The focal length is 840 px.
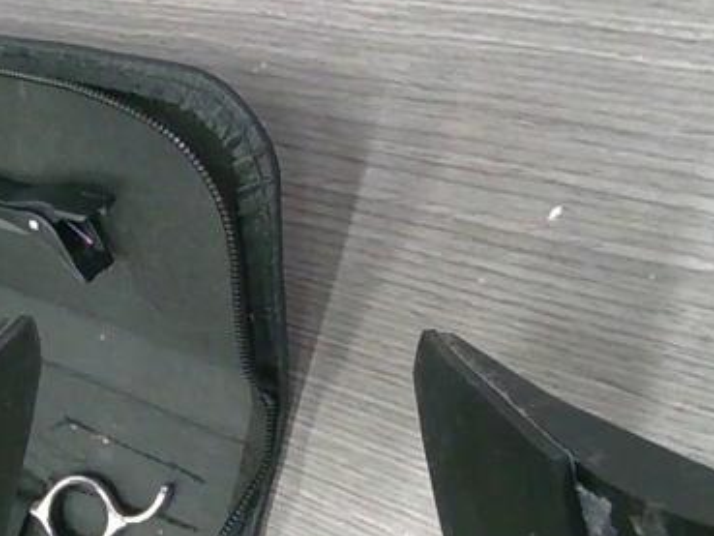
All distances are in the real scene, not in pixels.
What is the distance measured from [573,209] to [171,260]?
0.103 meters

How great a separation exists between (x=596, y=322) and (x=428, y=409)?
8.3 cm

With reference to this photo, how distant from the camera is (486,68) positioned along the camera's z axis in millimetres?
222

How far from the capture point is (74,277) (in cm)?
24.6

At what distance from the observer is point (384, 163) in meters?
0.230

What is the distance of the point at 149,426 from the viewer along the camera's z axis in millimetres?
250

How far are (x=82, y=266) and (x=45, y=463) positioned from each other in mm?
80

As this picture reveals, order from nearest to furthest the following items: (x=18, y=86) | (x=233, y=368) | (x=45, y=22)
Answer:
(x=18, y=86)
(x=233, y=368)
(x=45, y=22)

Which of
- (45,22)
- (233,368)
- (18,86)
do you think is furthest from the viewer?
(45,22)

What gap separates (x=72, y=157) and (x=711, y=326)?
16.2 cm

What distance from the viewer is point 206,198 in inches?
7.83

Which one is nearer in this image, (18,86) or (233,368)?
(18,86)

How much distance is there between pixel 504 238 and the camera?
8.63 inches

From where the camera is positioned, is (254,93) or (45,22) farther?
(45,22)

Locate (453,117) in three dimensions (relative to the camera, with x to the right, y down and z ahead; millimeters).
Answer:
(24, -40, 225)

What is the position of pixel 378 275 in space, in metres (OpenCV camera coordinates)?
(0.005, 0.002, 0.230)

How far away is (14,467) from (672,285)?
0.151 meters

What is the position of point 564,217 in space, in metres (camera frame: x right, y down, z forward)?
(0.049, -0.012, 0.215)

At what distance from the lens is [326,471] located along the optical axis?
0.233m

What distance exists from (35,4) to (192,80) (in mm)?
125

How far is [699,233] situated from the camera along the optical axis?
205 millimetres

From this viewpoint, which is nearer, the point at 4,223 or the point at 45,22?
the point at 4,223

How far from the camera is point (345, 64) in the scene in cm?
23.5
